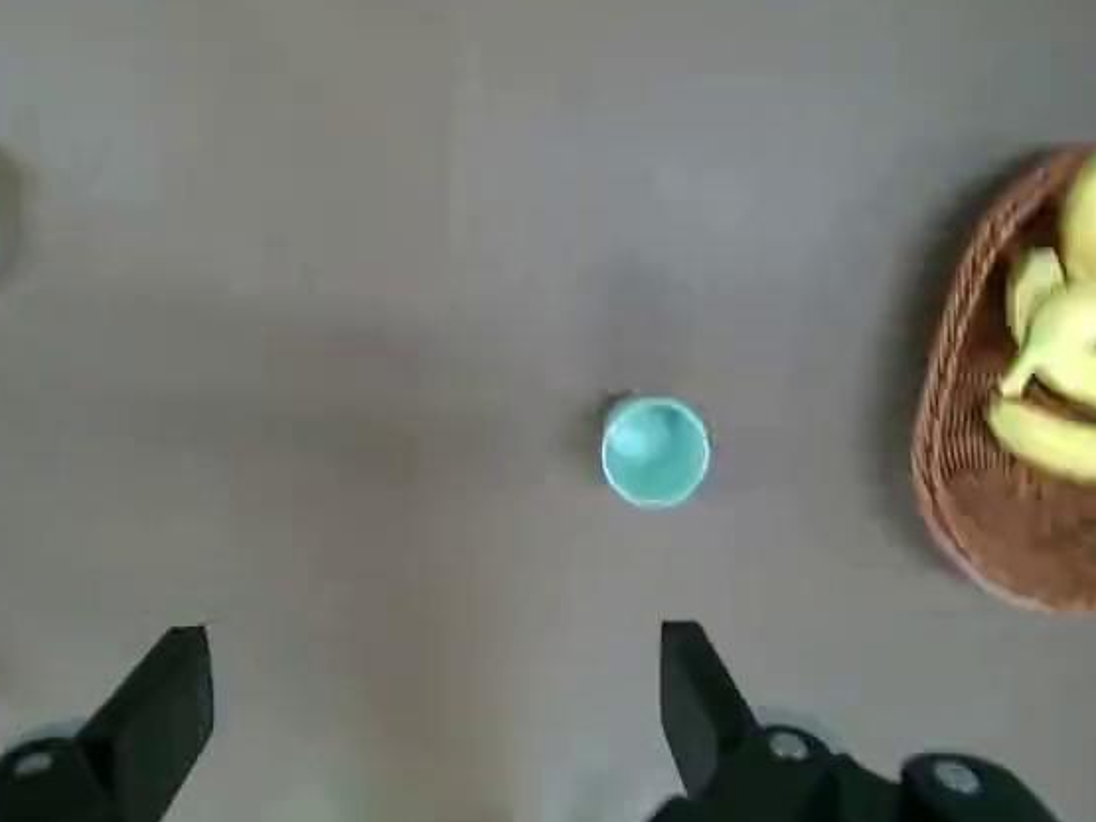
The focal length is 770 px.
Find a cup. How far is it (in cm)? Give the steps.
Position in the image: (654, 449)
Edges: (601, 451), (711, 451)
Size in pixels = 711 − 601 = 110 px
True size ≈ 8.6 cm
Distance from the camera = focal length × true size / size in pixels = 770 × 8.6 / 110 = 60.2 cm
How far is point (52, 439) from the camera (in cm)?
66.0
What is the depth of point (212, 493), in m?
0.659
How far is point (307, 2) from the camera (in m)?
0.594
